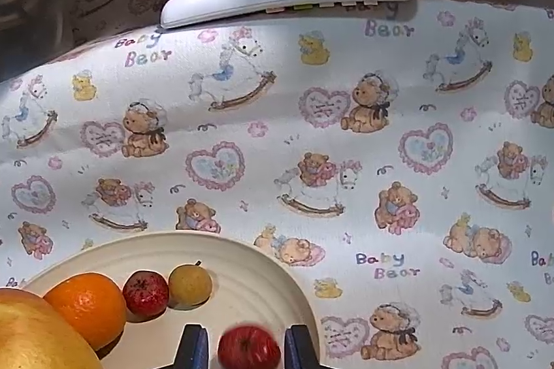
(1) If the gripper ignored the item closer to the image's bottom edge, which of the tan fruit at pixel (x=191, y=284) or the small red fruit at pixel (x=247, y=351) would it pick?
Solution: the tan fruit
(2) Which way should I slide the picture under the crop box to centre the tan fruit at pixel (x=191, y=284), right or left?
Solution: right
(3) Dragging the tan fruit at pixel (x=191, y=284) to the right in the image: away from the centre or toward the centre?
Solution: toward the centre
